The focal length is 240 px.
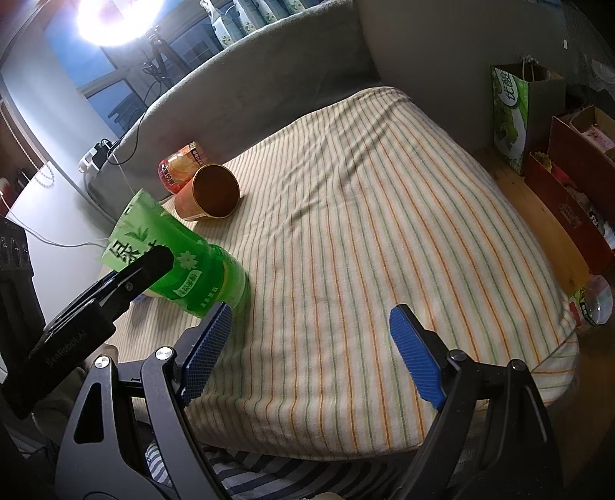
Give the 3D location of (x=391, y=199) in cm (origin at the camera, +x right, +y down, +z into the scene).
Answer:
(6.9, -3.7, 18.9)

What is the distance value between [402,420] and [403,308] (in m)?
0.064

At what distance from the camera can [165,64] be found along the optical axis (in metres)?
0.372

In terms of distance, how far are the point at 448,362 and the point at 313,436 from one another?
0.316 feet

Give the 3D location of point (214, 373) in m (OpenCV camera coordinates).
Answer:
(-0.078, 0.107, 0.164)

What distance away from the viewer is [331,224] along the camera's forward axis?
203 mm

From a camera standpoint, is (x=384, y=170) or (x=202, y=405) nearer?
(x=202, y=405)

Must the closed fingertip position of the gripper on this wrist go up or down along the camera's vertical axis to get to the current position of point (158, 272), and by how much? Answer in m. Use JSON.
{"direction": "up", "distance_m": 0.019}

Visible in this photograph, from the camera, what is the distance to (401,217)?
0.171 meters

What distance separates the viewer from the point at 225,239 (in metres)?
0.267

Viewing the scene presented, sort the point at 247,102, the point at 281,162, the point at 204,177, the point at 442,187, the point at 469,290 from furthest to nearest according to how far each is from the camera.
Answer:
1. the point at 247,102
2. the point at 281,162
3. the point at 204,177
4. the point at 442,187
5. the point at 469,290

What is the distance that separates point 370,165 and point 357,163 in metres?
0.015

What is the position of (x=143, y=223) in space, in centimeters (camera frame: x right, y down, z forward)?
(-10.2, -1.3, 12.0)

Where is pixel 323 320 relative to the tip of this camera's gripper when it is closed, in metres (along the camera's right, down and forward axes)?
(0.009, 0.016, 0.026)

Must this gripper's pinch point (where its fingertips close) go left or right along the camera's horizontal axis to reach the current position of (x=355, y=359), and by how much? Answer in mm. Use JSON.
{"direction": "right", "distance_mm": 27}

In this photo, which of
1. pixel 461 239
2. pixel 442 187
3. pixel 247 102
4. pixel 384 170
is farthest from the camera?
pixel 247 102

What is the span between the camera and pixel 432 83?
34.9cm

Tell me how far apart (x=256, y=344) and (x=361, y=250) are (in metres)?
0.106

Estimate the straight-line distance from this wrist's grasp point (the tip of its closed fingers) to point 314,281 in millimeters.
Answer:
49

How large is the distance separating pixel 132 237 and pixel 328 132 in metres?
0.268

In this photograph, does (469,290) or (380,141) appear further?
(380,141)

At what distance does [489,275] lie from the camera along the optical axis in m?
0.112

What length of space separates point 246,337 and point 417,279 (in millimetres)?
133

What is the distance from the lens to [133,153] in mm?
421

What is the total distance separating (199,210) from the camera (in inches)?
10.28

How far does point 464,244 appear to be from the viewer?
0.132m

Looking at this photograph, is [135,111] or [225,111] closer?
[225,111]
